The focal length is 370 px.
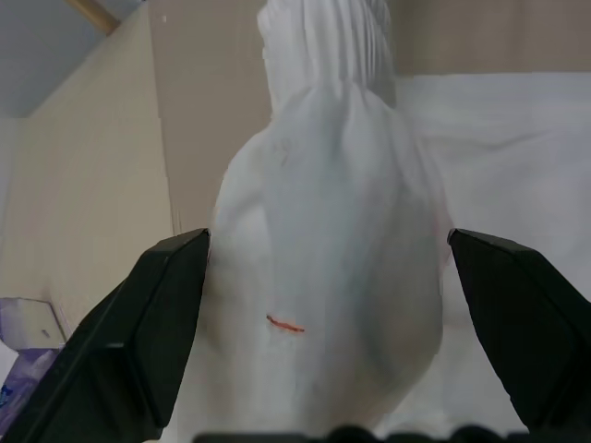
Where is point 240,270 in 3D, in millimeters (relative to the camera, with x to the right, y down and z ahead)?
(-13, 12, 90)

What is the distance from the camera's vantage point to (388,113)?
109mm

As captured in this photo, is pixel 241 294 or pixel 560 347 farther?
pixel 241 294

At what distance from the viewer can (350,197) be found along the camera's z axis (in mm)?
85

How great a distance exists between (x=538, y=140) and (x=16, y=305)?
1.769 ft

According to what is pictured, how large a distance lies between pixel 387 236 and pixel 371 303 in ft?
0.054

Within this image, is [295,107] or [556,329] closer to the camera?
[556,329]

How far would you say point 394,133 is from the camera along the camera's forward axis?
104 mm

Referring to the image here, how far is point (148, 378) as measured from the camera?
6.5cm

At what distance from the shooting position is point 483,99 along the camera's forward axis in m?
0.225

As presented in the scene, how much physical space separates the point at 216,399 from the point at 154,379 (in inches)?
1.02

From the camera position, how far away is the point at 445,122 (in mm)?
234

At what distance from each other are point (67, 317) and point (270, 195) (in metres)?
0.457

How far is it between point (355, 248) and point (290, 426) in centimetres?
3.9

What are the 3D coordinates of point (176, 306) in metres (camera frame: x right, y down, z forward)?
(-0.024, 0.017, 0.075)

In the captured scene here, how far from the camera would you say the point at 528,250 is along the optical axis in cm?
7.9

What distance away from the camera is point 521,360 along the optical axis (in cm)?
7.3

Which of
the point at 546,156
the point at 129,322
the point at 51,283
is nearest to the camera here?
the point at 129,322

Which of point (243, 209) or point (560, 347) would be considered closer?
point (560, 347)

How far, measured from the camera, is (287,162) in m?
0.091

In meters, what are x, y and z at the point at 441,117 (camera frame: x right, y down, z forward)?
(0.096, -0.068, 0.236)

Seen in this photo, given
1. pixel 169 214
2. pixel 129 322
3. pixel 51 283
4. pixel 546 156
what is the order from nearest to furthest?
1. pixel 129 322
2. pixel 546 156
3. pixel 169 214
4. pixel 51 283

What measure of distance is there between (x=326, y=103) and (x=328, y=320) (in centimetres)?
5.8
